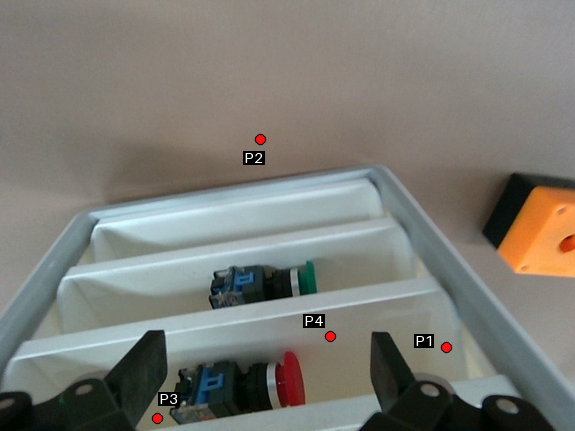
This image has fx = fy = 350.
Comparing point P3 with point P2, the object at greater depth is point P2.
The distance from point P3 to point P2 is 23 centimeters.
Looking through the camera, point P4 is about 21 centimeters away.
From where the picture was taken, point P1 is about 20 centimeters away.
